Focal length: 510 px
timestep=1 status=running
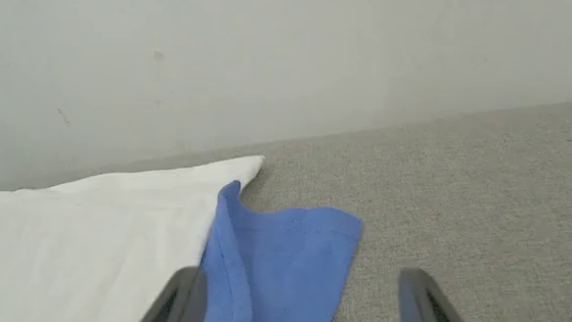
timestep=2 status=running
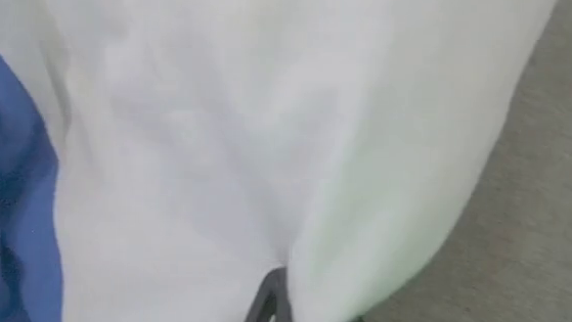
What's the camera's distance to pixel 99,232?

13.3 centimetres

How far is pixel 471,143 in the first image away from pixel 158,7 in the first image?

31.0 centimetres

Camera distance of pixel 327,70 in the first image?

51.2 centimetres

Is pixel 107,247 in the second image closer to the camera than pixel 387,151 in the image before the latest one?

yes

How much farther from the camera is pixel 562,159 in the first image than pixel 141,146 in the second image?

17.7 centimetres

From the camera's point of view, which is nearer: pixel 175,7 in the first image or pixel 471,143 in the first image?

pixel 471,143 in the first image

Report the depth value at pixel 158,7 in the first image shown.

48.7 centimetres

